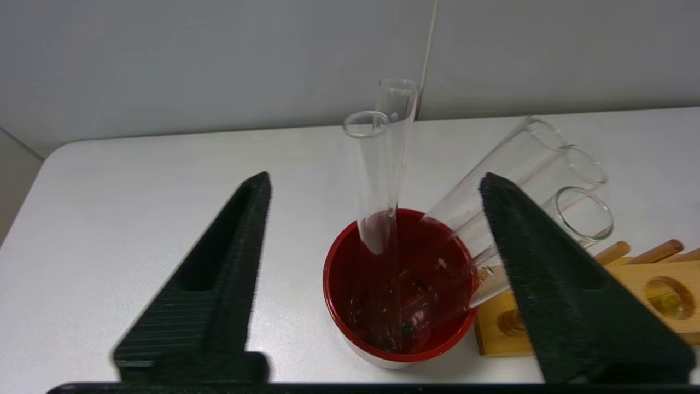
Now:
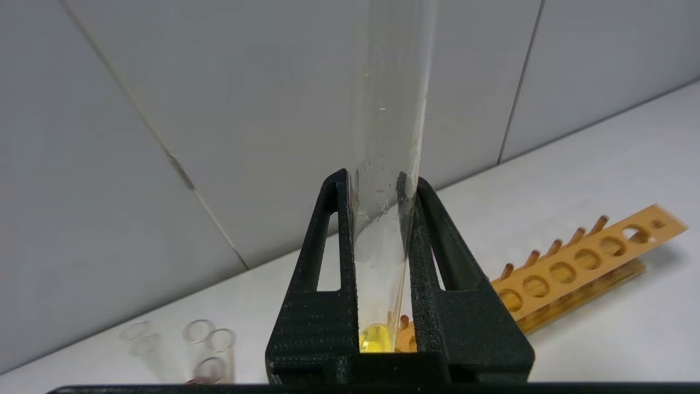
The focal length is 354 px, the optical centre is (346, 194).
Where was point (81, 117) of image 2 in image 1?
out of view
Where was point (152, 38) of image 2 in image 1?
out of view
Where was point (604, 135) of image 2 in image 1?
out of view
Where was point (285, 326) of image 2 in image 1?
on the gripper
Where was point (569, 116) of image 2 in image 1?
out of view
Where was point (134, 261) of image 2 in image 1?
[302, 45]
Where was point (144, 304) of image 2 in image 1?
[280, 118]
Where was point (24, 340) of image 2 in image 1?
[145, 110]
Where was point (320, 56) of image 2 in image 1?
out of view
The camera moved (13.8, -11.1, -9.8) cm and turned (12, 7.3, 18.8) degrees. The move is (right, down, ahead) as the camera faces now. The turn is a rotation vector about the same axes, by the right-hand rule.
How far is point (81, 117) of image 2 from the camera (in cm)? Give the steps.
Match in image 1: out of view, so can't triangulate
Estimated depth ≈ 26.7 cm
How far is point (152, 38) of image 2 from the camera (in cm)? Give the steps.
Match in image 1: out of view, so can't triangulate
Estimated depth ≈ 24.7 cm
